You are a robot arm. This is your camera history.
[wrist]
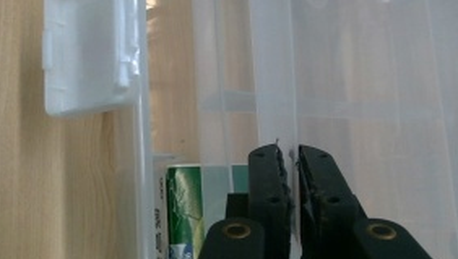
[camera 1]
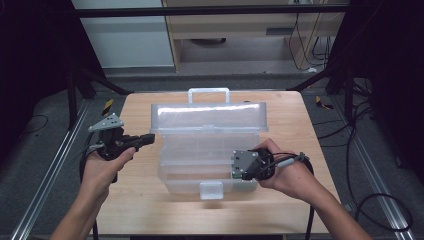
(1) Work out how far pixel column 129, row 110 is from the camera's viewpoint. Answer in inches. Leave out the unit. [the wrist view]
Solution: 6.1
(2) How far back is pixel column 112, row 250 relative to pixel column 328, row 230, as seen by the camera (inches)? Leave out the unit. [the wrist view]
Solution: 5.8
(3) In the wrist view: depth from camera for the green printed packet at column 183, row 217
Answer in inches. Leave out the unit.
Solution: 6.6
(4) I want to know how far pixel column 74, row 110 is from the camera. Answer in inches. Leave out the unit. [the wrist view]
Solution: 6.8
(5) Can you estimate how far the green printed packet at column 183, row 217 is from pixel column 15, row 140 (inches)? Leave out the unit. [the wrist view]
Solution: 4.6
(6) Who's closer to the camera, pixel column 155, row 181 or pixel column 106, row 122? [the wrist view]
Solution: pixel column 155, row 181
